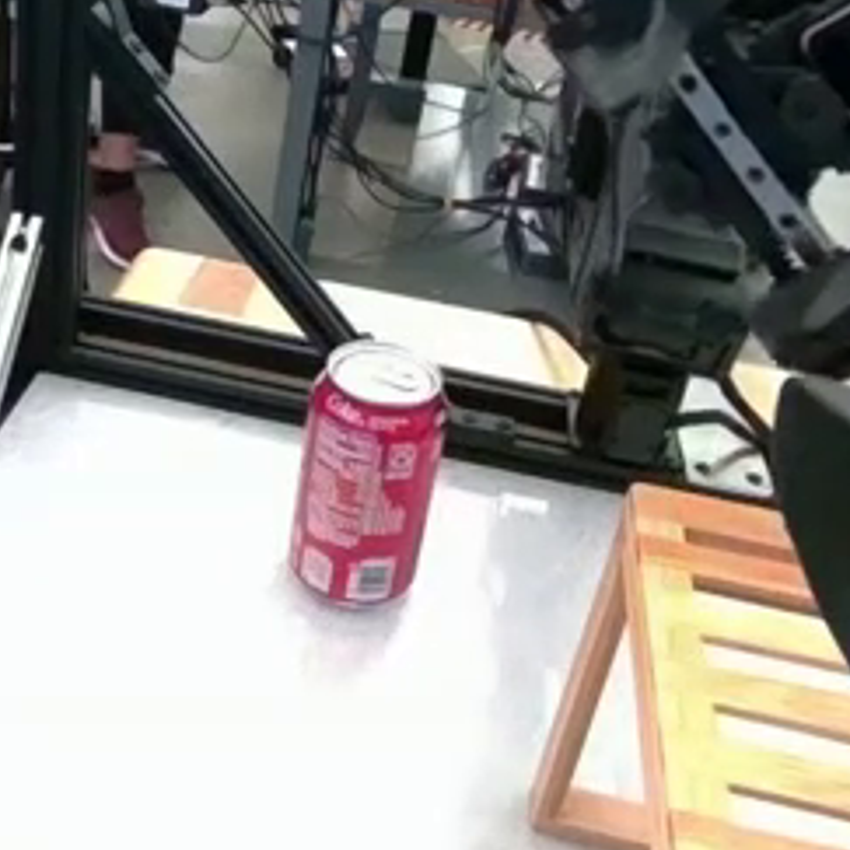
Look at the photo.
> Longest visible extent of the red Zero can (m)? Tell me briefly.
Maybe 0.129 m.
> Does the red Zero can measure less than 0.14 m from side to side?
Yep
